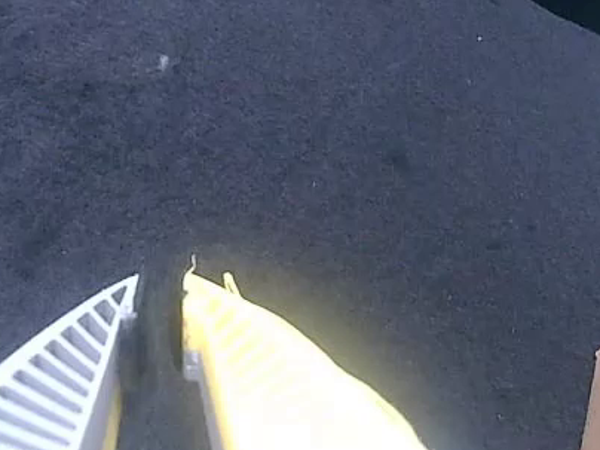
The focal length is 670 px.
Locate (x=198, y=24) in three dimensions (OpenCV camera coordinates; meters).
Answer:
(-0.042, -0.083, 0.273)

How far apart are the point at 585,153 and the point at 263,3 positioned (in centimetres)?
15.8

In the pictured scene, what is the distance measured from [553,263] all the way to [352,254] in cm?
8.3

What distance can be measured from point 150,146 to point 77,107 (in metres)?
0.030

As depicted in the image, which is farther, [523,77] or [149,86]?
[523,77]

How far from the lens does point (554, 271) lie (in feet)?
0.877

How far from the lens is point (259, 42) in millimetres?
280

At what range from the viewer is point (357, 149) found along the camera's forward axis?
10.46 inches

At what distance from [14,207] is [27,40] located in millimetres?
73

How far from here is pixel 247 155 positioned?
245 millimetres

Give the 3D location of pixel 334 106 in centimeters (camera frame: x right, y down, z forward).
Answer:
(1.4, -4.8, 27.5)

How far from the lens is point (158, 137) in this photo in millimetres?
236

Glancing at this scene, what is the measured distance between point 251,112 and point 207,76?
0.023 meters

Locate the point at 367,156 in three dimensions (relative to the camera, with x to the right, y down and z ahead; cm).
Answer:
(2.6, -2.7, 26.6)

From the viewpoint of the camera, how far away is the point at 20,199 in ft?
0.672

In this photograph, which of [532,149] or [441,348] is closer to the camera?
[441,348]

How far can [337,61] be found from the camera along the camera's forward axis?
291 mm

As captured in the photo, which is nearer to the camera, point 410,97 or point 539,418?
point 539,418

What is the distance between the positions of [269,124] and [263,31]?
0.171ft

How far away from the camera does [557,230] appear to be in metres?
0.280

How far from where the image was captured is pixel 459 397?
22.3 centimetres
